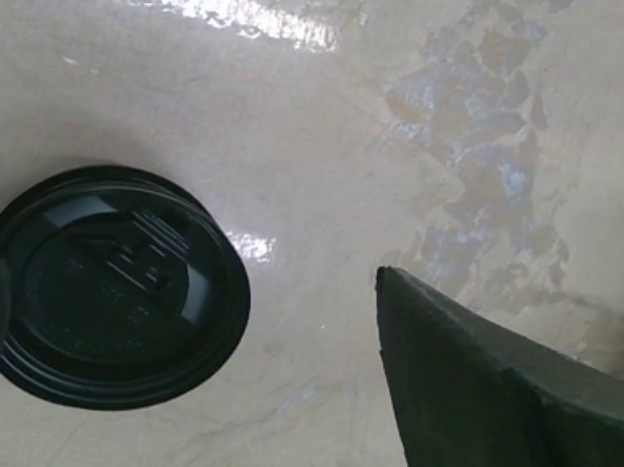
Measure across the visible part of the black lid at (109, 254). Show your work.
True span ≈ 9.2 cm
Edges: (91, 166), (140, 407)
Span in pixels = √((140 - 91)² + (407 - 166)²) = 246 px
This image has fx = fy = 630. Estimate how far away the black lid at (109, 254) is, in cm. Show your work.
Depth = focal length × true span / span in pixels = 630 × 9.2 / 246 = 23.6 cm
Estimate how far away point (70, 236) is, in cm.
21.6
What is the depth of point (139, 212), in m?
0.219
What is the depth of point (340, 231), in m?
0.281
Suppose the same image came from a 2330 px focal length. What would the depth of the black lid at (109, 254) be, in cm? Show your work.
Depth = focal length × true span / span in pixels = 2330 × 9.2 / 246 = 87.1 cm
